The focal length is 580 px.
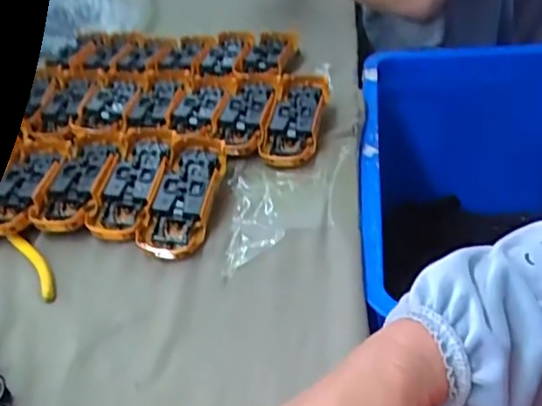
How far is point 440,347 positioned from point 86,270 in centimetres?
30.6

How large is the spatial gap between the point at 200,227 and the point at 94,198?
108 mm

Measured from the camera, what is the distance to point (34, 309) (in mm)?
453

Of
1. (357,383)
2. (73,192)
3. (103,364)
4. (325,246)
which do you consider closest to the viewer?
(357,383)

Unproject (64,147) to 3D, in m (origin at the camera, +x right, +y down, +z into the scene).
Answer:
(-0.211, -0.057, 0.589)

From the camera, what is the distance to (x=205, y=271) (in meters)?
0.468

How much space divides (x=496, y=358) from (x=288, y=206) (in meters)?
0.275

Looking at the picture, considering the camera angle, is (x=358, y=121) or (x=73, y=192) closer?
(x=73, y=192)

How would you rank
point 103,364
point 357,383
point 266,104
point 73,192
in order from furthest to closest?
point 266,104 → point 73,192 → point 103,364 → point 357,383

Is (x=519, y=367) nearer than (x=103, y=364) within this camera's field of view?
Yes

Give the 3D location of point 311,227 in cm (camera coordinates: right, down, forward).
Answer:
(3.5, 2.1, 50.3)

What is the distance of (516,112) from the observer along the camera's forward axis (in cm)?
93.8

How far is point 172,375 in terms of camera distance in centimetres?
39.7

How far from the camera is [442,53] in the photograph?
0.794 metres

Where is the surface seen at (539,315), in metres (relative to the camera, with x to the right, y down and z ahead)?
(0.141, 0.059, 0.302)

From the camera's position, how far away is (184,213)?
504mm

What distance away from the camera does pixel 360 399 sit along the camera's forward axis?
0.262 metres

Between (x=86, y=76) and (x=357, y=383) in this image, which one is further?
(x=86, y=76)

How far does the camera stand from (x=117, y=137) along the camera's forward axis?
1.928 feet

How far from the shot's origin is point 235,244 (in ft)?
1.615

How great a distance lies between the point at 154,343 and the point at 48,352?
0.252 ft

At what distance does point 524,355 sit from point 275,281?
21.4 cm

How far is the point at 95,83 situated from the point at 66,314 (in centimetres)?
33.8
